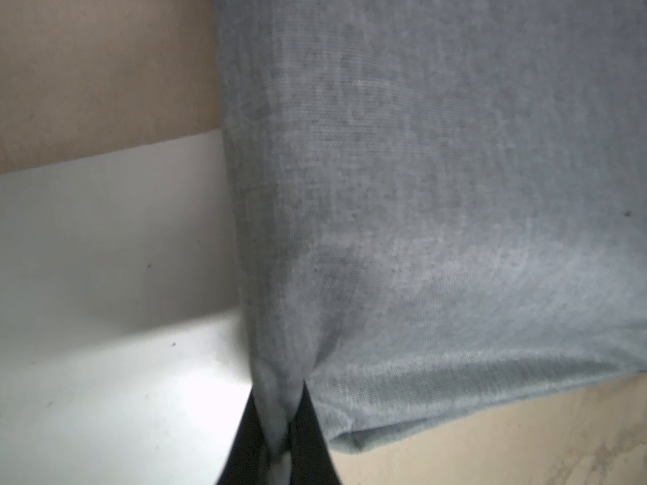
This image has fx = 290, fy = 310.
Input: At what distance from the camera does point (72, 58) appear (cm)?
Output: About 10.0 centimeters.
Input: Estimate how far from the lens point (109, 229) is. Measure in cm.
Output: About 10.4 centimeters.
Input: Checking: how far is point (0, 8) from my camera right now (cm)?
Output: About 8.9 centimeters.
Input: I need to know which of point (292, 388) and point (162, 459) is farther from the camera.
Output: Point (162, 459).
